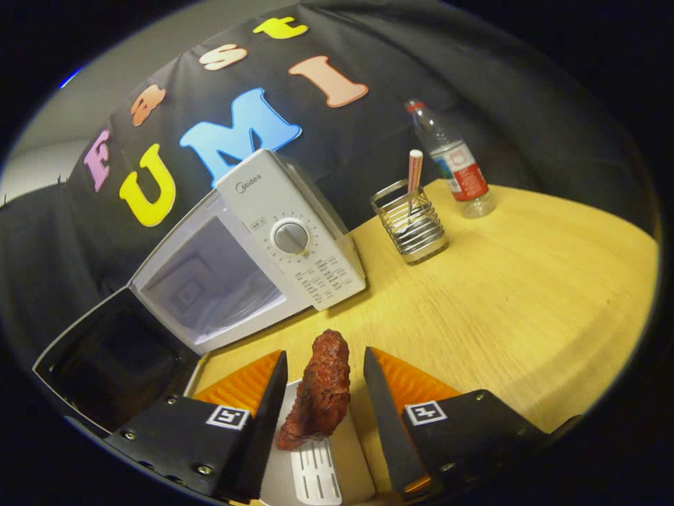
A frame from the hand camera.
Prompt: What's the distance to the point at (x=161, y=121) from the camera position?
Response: 55 centimetres.

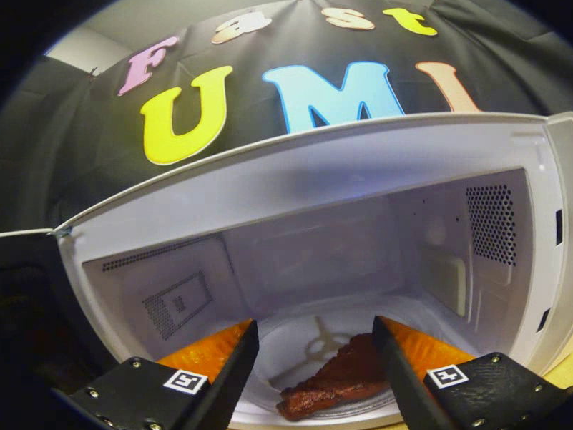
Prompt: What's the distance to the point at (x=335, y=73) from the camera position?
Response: 51 centimetres.

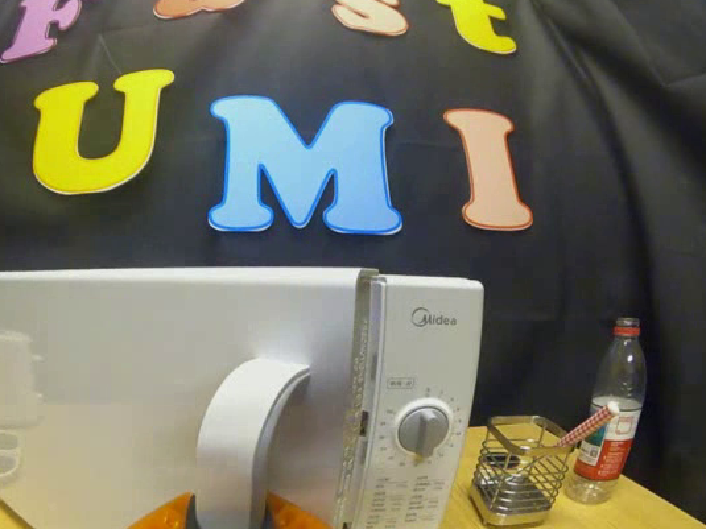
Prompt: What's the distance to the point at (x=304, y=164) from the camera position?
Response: 77 centimetres.

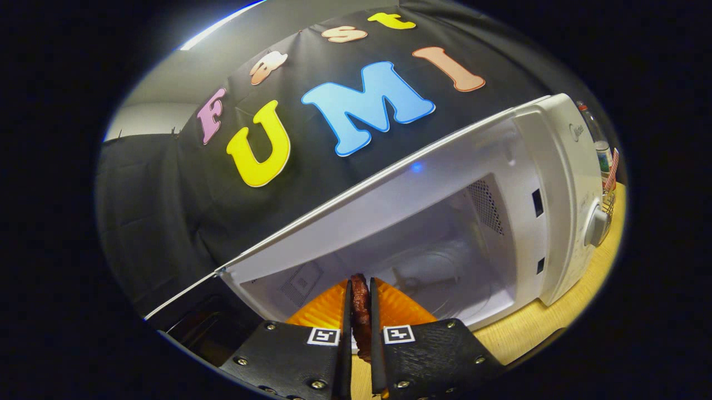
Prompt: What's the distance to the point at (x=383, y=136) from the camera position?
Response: 48 centimetres.

